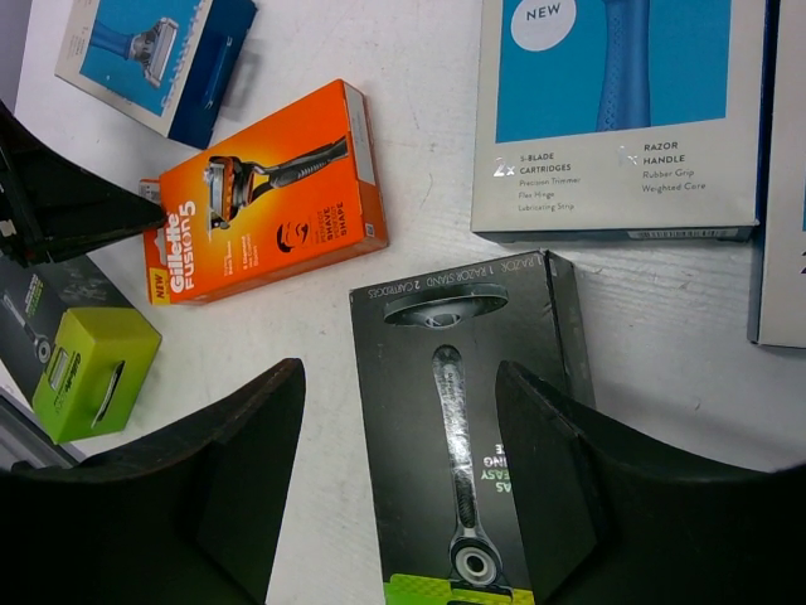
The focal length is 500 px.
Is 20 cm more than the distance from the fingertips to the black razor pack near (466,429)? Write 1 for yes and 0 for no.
1
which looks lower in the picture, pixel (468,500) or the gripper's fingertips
pixel (468,500)
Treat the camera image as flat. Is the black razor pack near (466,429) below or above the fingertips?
below
